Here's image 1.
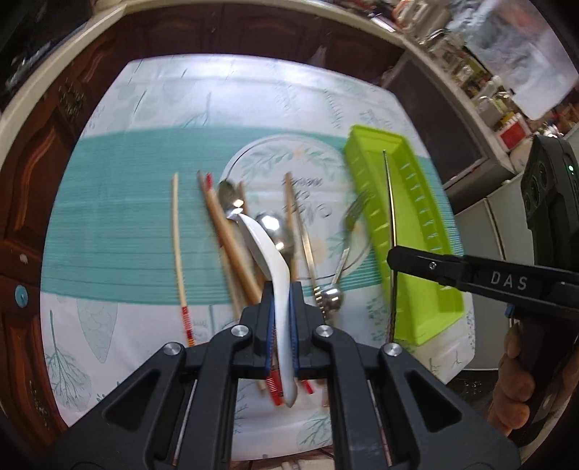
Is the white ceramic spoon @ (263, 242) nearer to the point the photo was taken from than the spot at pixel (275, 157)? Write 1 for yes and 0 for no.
1
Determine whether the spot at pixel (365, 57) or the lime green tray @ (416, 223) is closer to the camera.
the lime green tray @ (416, 223)
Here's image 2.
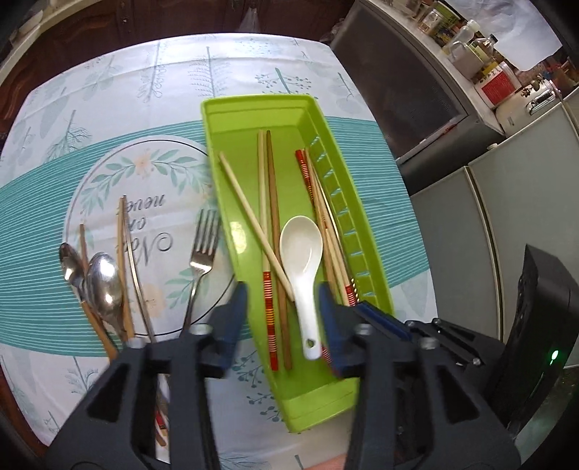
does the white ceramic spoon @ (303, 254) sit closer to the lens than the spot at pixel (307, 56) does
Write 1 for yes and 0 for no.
1
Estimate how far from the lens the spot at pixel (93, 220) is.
about 16.1cm
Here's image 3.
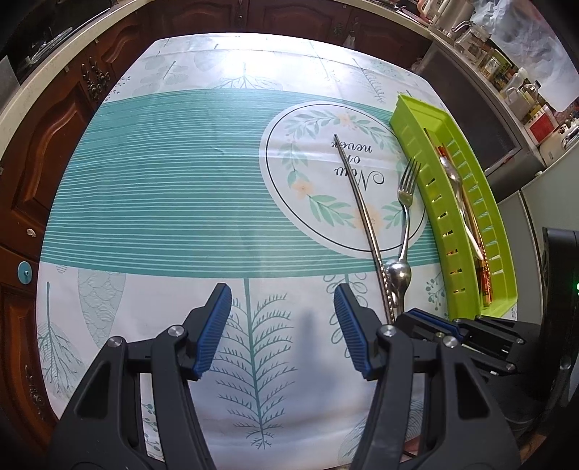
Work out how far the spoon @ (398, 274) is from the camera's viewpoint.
about 17.5cm
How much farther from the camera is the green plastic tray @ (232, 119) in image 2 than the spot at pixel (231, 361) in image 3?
6.7cm
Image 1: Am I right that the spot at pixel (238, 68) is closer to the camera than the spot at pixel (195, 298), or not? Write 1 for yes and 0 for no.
0
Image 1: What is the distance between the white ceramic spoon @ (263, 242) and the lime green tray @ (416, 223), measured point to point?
about 28.1cm
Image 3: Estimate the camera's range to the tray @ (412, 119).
about 21.4cm
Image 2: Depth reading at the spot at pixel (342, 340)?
about 7.3cm
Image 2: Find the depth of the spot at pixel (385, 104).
about 54.6cm
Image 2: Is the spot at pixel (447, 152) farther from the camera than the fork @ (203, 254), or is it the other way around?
the spot at pixel (447, 152)
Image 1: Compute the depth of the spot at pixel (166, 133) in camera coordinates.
about 25.4cm
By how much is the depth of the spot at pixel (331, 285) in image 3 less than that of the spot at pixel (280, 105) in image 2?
3.6cm
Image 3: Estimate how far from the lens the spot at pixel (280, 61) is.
about 28.5cm
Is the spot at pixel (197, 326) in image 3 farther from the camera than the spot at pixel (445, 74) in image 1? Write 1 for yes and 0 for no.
0
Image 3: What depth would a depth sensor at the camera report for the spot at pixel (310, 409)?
about 13.0cm
